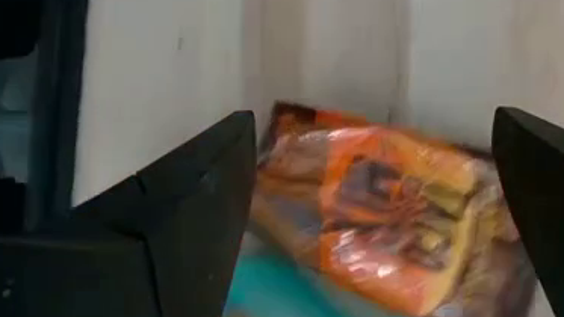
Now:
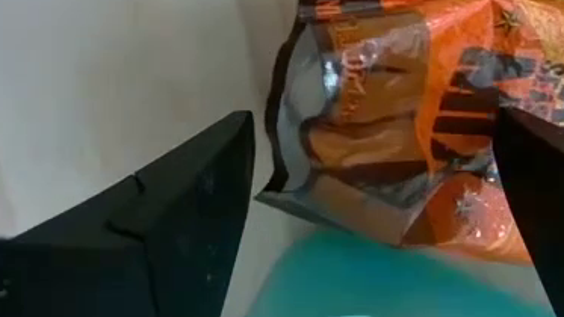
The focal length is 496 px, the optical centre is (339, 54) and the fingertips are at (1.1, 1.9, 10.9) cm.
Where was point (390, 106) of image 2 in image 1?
[306, 173]
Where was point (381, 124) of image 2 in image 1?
[300, 182]
